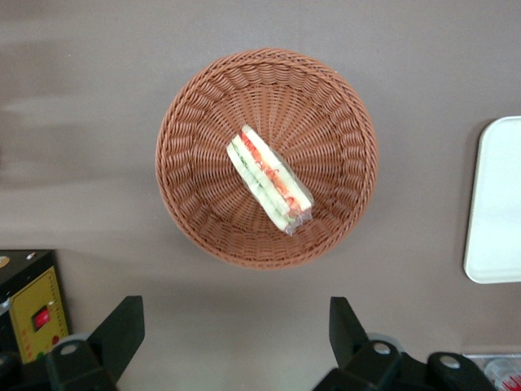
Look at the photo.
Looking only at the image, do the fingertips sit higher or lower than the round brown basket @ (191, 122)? lower
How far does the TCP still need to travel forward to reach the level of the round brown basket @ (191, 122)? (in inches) 11.4 inches
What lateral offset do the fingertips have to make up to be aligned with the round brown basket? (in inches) left 3.3 inches
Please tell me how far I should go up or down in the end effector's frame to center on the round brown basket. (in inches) up 4.4 inches
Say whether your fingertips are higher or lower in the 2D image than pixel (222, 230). lower
